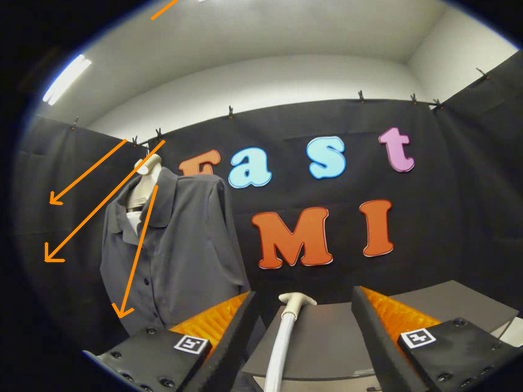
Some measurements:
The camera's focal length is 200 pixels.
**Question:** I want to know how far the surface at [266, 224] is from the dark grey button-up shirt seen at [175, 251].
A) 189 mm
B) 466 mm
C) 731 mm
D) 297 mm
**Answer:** C)

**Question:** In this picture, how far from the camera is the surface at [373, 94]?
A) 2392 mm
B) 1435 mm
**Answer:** B)

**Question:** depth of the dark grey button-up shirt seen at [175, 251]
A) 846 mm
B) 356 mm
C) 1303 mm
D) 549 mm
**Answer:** B)

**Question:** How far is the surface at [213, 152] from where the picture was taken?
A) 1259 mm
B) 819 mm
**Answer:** A)

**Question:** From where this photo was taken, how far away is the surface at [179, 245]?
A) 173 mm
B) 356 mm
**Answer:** B)

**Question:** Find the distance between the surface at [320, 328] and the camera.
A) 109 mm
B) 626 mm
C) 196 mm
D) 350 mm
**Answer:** D)

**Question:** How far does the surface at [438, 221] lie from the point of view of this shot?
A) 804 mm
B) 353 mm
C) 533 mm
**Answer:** A)

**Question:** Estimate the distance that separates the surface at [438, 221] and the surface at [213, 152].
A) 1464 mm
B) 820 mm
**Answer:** A)

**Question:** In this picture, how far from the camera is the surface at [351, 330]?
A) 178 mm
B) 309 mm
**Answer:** B)

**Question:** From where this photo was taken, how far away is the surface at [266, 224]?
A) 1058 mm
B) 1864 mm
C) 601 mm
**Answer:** A)

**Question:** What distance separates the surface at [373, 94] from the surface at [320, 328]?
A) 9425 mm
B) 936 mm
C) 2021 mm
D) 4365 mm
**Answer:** C)

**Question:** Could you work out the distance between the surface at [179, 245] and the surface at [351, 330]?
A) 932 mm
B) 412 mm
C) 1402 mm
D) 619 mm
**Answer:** B)

